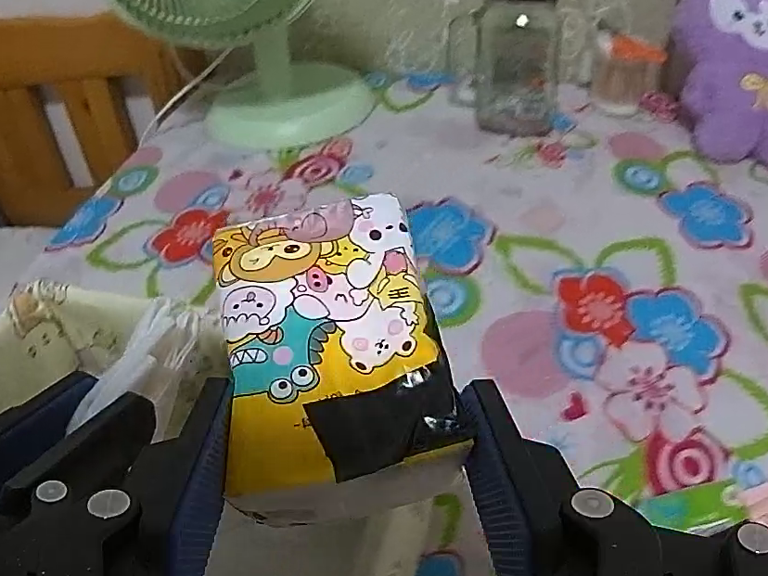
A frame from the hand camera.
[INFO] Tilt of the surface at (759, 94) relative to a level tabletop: 56°
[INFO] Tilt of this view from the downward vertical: 47°
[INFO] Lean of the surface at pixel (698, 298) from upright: 90°
